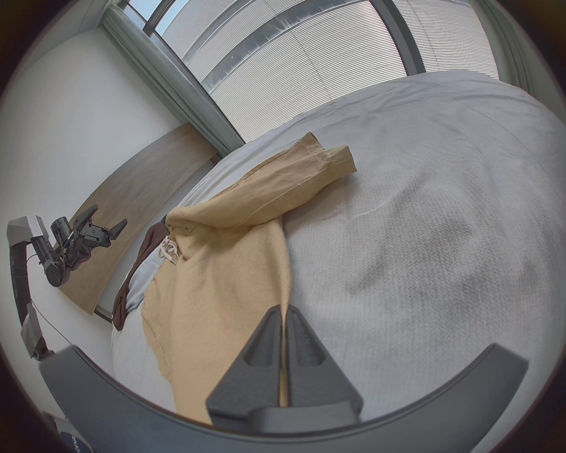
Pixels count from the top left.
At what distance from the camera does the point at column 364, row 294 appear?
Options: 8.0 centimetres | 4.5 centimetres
8.0 centimetres

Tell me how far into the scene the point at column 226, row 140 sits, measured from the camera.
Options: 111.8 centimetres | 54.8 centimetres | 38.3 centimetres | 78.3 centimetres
111.8 centimetres

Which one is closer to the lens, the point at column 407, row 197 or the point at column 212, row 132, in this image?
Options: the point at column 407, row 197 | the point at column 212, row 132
the point at column 407, row 197

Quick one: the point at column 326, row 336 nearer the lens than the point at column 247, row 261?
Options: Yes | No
Yes

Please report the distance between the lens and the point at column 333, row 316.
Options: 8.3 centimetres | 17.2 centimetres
8.3 centimetres

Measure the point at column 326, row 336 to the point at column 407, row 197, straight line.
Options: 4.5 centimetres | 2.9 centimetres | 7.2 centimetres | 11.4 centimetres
11.4 centimetres

